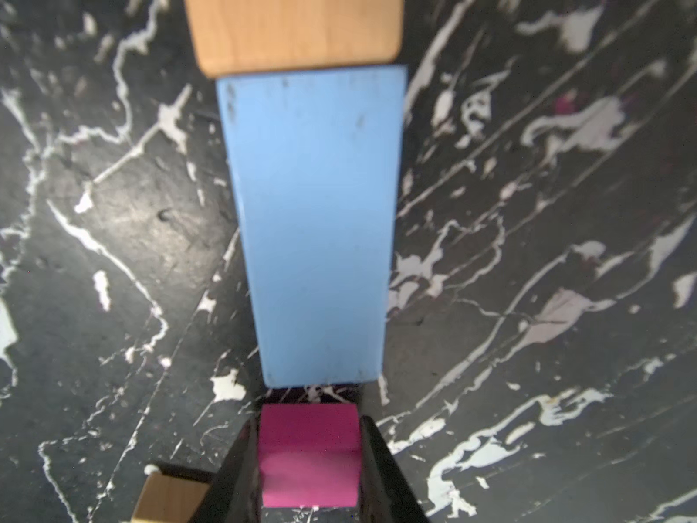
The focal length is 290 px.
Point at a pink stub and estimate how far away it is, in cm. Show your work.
Location: (309, 436)
Edges: (258, 455), (360, 455)
Size in pixels = 360 - 258 = 102 px
True size ≈ 2.8 cm
Depth = focal length · true size / size in pixels = 290 · 2.8 / 102 = 8.0 cm
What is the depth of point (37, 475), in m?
0.107
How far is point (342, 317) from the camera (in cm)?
6.3
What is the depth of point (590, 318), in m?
0.086
